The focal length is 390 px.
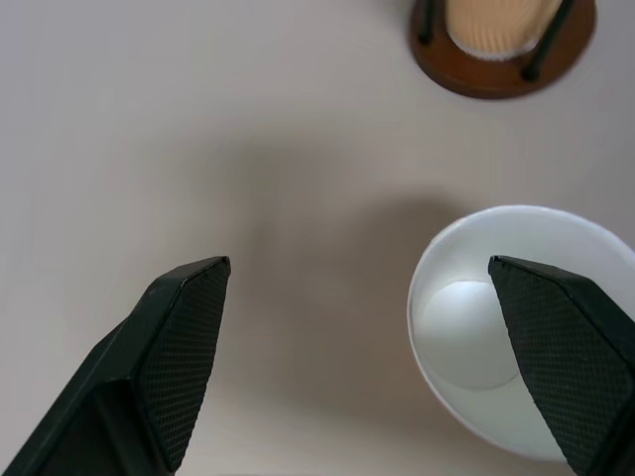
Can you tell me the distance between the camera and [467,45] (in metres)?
0.215

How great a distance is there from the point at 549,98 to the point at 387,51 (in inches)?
3.83

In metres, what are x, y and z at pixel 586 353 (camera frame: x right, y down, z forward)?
(0.046, 0.020, 0.066)

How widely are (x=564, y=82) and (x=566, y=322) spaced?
7.97 inches

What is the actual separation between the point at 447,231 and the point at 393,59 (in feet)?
0.490

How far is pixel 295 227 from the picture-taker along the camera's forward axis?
214 mm

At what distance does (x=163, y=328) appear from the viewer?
0.213 ft

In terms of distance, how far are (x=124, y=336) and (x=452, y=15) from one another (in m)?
0.227

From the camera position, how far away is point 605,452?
0.209 ft

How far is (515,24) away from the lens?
0.193m

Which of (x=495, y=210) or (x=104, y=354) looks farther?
(x=495, y=210)

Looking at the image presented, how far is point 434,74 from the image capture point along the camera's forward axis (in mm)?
225

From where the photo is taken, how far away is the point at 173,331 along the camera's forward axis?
0.068 metres

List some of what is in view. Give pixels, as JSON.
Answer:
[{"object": "loose cup", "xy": [463, 332]}]

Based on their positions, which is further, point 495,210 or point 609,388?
point 495,210

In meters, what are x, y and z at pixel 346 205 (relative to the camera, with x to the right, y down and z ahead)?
(0.016, -0.018, 0.214)

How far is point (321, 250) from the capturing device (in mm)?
207

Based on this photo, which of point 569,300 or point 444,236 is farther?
point 444,236
